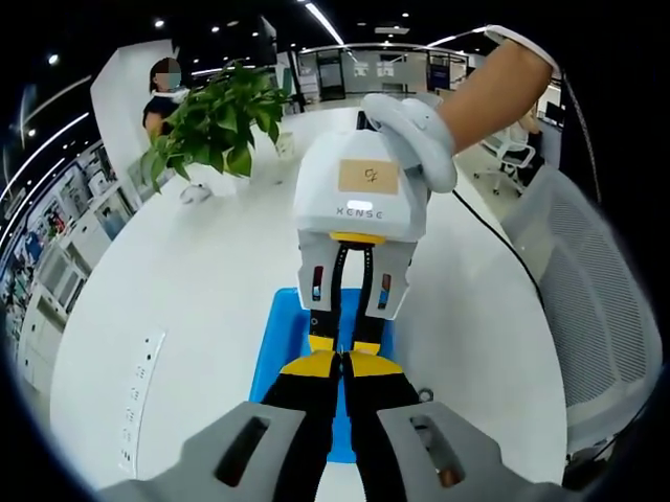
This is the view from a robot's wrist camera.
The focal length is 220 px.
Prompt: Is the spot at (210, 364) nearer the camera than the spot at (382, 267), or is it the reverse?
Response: the spot at (382, 267)

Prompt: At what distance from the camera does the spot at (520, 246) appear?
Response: 0.314 m

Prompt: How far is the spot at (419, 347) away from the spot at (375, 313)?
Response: 0.107 m

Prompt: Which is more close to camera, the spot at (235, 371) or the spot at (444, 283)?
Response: the spot at (235, 371)

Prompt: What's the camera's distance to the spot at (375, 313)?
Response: 0.161 m

